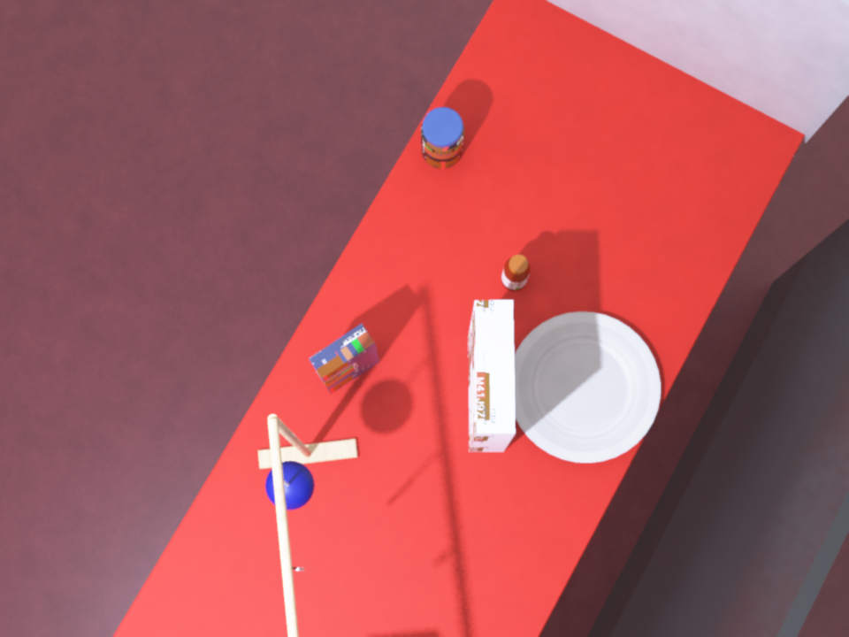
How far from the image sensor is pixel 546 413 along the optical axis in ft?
6.622

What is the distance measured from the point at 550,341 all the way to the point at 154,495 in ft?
3.852

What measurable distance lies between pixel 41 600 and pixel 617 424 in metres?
1.456

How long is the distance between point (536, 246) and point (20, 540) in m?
1.440

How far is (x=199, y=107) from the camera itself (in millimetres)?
2978

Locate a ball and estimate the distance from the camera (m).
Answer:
[296,485], 1.641 m

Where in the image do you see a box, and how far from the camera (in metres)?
(491, 376), 1.752 metres

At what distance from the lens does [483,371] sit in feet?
5.752

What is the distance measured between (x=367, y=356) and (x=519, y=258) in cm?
29.0

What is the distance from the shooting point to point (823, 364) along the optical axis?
6.232 ft

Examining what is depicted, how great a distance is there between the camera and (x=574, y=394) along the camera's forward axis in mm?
2026

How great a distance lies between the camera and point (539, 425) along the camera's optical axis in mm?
2008

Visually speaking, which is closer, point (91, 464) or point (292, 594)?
point (292, 594)

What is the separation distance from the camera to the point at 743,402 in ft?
7.886

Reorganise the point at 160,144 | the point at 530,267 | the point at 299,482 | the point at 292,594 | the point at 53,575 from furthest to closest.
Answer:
the point at 160,144, the point at 53,575, the point at 530,267, the point at 299,482, the point at 292,594

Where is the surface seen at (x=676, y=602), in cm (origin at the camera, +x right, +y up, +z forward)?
(41.2, -46.5, 201.1)

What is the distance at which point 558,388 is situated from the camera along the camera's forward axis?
202.8 centimetres

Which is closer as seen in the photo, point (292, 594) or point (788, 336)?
point (292, 594)

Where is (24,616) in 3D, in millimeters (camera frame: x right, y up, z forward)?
(-892, -663, 2738)
